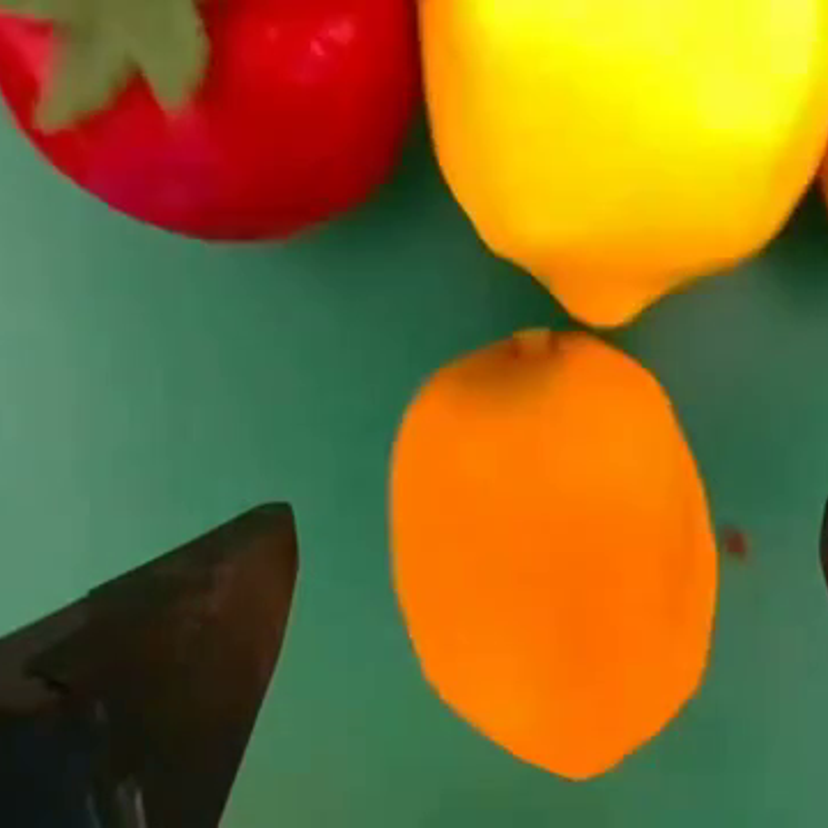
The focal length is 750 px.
By my estimate, the orange fruit located at <550, 548> is 12 cm from the camera.
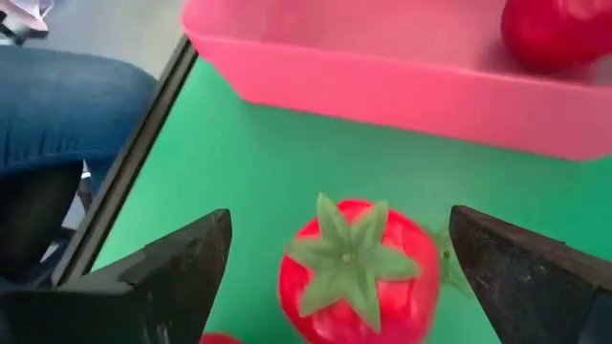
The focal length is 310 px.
By my estimate, the red green-topped strawberry located at <356, 270> is 11 cm from the camera.
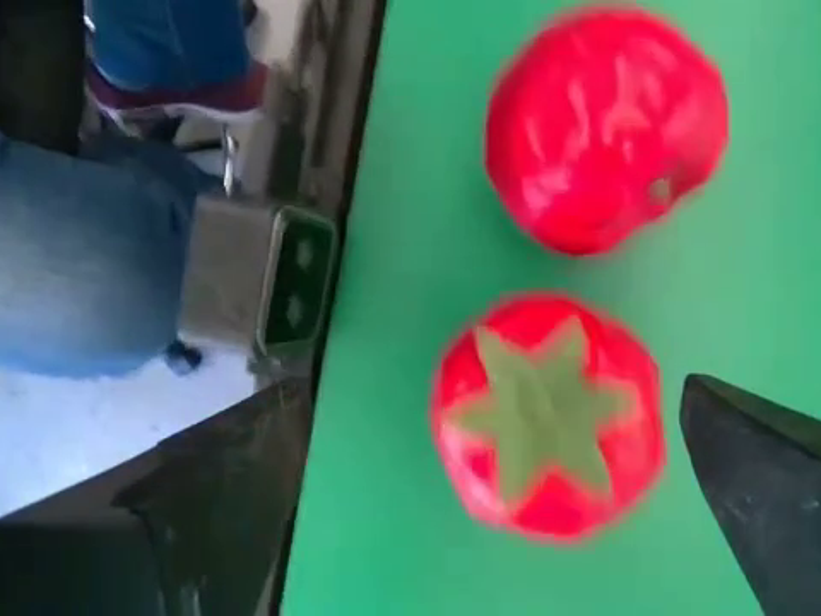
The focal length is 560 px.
By my estimate, the small grey box located at <267, 281> is 16 cm from the camera.
